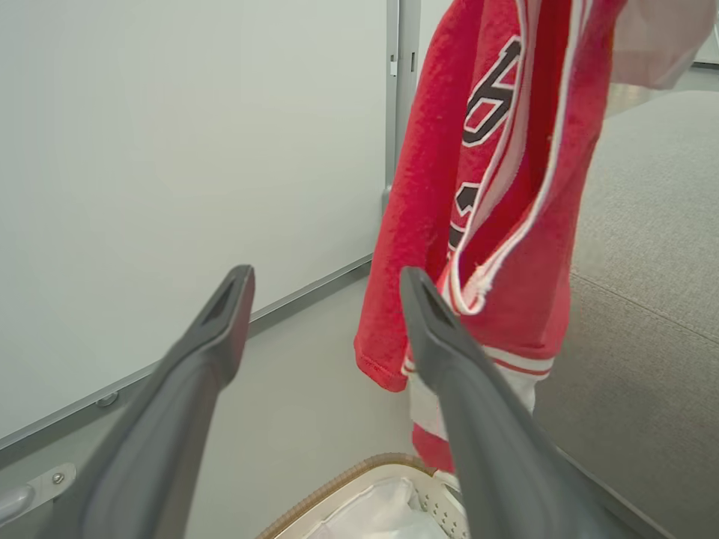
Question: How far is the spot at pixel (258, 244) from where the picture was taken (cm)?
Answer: 66.9 cm

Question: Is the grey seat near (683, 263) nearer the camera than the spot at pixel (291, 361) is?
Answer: yes

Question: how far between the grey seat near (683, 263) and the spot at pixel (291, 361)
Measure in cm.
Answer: 60.6 cm

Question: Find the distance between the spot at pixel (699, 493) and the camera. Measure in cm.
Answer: 36.1 cm

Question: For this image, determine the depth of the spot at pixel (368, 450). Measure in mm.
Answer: 590 mm

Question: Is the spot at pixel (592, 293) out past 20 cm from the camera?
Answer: yes

